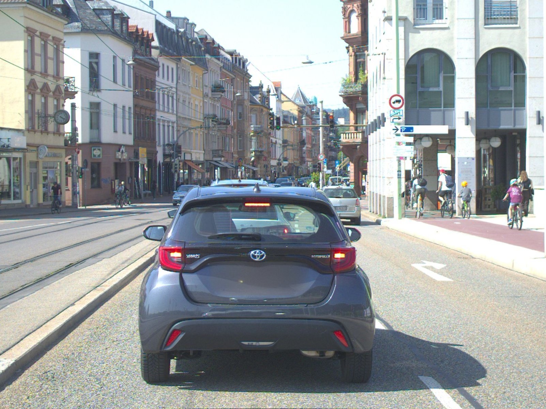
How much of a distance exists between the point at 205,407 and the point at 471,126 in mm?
40355

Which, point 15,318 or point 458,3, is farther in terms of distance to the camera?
point 458,3

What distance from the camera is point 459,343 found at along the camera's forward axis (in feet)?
37.3

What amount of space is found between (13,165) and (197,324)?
62.7 metres

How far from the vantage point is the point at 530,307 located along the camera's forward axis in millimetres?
14635

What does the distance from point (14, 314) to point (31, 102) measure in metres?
57.9

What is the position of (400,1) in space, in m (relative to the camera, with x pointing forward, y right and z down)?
(47.26, 5.13, -8.17)

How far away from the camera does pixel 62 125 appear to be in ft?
243

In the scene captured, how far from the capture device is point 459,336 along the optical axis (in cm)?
1192

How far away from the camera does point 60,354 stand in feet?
33.0

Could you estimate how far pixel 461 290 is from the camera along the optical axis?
55.5 feet

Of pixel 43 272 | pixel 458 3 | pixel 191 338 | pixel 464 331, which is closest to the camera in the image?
pixel 191 338

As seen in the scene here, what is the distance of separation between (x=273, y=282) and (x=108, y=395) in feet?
4.70

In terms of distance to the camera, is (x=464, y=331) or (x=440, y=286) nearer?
(x=464, y=331)

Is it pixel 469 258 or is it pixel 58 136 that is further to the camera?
pixel 58 136

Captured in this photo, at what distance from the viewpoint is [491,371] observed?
31.7 feet

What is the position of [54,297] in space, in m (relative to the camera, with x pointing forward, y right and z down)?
(14.52, -2.72, 1.15)

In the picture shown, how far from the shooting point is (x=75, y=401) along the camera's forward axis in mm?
8217

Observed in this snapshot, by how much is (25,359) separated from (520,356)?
4.34 meters

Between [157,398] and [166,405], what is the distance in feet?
0.88

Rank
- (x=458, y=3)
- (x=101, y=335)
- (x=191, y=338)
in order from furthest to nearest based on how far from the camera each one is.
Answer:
(x=458, y=3) → (x=101, y=335) → (x=191, y=338)

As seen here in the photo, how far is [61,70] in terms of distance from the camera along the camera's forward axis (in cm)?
7401

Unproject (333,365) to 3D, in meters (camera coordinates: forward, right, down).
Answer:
(8.88, 0.46, 1.21)
